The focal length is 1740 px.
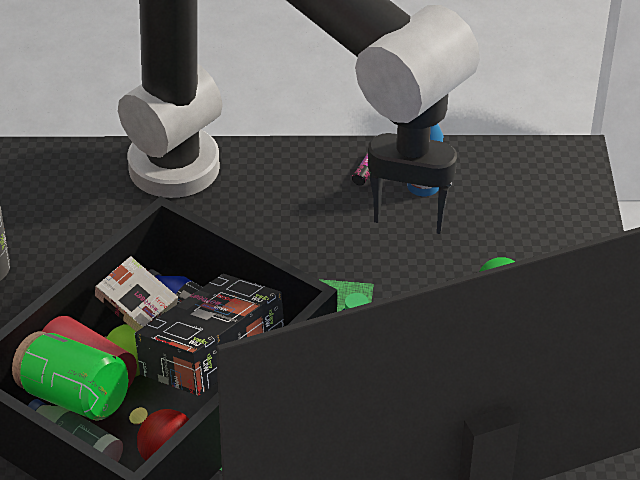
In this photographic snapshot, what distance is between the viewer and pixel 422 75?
2.036 meters

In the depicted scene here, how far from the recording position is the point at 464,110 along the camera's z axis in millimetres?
3752

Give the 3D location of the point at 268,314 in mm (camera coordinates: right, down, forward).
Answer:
(-65, 94, 2206)

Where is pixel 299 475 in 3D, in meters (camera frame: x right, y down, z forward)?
(-0.022, 0.250, 1.849)

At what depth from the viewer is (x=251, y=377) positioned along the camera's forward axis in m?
1.713

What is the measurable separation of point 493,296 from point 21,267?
2.973 feet

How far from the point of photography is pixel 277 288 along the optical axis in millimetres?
2315

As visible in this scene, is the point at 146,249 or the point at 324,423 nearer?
the point at 324,423

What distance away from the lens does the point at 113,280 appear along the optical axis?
2271mm

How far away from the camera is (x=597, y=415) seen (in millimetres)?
1988

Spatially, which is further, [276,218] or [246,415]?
[276,218]

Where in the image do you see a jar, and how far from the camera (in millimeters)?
(70, 374), 2099 millimeters

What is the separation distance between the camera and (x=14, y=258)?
2.466 m

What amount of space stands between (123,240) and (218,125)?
1.403 m

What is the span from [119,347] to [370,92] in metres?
0.460

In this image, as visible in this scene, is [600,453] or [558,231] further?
[558,231]

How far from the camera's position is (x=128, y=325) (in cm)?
227.9

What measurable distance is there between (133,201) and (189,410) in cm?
41.7
